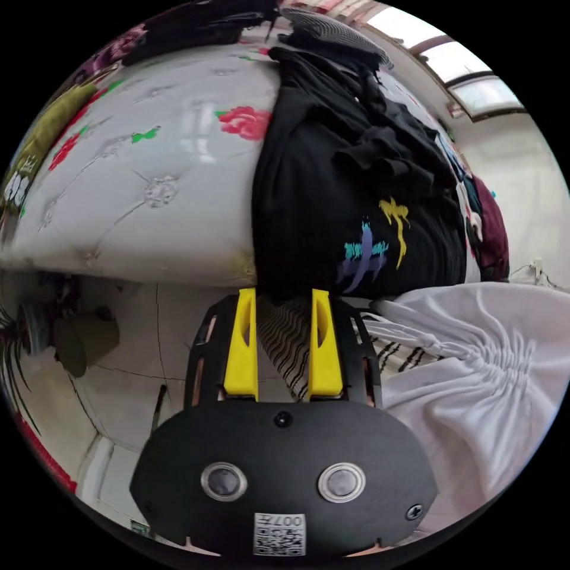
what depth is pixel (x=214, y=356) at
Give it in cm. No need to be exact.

7

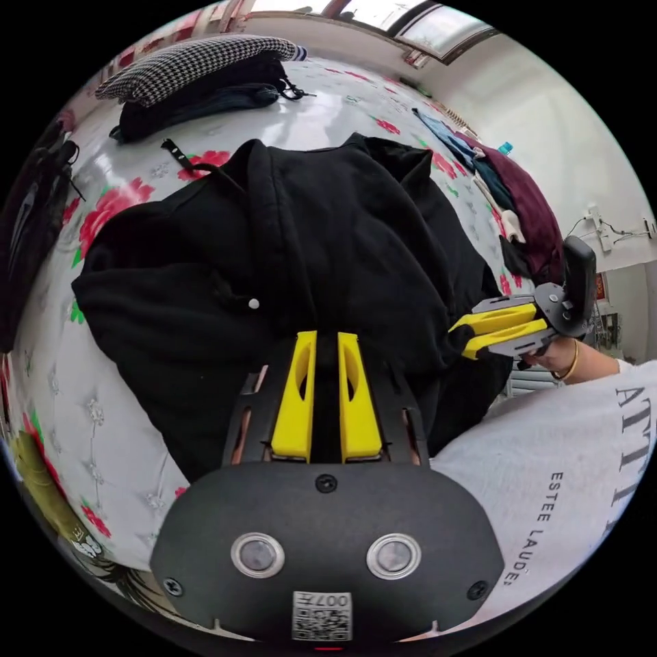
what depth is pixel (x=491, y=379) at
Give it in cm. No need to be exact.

28

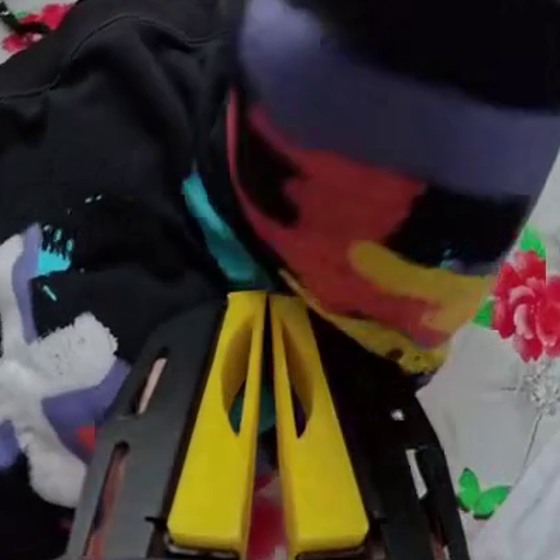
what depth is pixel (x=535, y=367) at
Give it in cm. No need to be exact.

23

